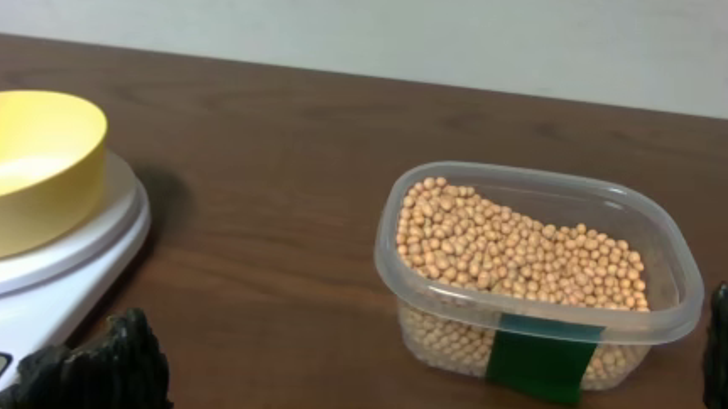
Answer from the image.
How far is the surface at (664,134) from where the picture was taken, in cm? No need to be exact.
Approx. 54 centimetres.

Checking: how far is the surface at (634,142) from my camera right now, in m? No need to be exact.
Approx. 0.52 metres.

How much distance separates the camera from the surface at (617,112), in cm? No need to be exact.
Approx. 58 centimetres.

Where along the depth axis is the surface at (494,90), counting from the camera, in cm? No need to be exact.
Approx. 61 centimetres.

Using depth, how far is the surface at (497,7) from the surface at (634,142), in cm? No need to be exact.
Approx. 20 centimetres.

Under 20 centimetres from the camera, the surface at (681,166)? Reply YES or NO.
NO.

